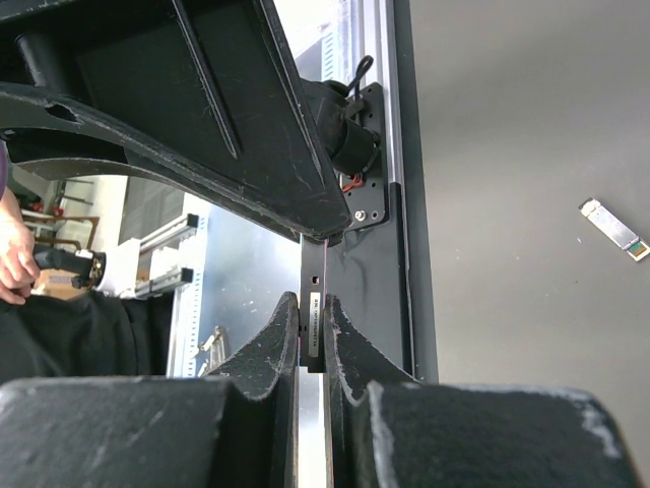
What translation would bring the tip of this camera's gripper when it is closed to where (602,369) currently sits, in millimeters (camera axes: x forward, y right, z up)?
(152, 216, -73)

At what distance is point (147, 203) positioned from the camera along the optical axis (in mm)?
3576

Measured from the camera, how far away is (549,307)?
0.336 meters

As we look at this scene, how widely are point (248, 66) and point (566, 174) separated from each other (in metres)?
0.331

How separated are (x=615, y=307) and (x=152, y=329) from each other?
40.53 inches

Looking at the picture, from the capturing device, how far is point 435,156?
452 mm

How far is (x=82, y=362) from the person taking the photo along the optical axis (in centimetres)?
95.9

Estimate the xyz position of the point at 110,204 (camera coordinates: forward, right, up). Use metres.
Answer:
(4.226, -2.297, 0.453)

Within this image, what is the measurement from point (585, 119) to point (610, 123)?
0.020 metres

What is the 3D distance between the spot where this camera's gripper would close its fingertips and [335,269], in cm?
37.9

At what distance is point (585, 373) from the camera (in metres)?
0.309

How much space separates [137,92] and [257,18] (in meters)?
0.039

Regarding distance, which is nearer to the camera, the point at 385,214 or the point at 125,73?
the point at 125,73

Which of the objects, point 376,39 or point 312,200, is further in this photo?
point 376,39

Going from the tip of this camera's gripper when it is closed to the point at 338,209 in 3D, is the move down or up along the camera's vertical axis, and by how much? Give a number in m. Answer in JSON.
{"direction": "up", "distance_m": 0.031}

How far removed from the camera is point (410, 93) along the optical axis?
1.636 feet

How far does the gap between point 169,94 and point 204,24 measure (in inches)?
0.87

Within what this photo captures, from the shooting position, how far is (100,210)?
4.388m

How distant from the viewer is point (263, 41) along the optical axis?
112 millimetres

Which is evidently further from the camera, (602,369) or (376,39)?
(376,39)

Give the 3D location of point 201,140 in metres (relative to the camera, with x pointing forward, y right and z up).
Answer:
(0.110, -0.034, 0.029)

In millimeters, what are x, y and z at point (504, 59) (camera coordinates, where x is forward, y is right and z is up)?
(410, 187, 195)

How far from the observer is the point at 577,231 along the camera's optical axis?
0.331 metres

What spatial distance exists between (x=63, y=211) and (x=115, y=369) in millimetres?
4315

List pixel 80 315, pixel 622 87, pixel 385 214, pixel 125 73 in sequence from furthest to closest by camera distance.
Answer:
pixel 80 315
pixel 385 214
pixel 622 87
pixel 125 73

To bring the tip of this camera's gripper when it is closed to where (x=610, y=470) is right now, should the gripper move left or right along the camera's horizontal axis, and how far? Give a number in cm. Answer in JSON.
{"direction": "right", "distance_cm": 2.6}

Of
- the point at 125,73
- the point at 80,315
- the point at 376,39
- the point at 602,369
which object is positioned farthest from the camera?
the point at 80,315
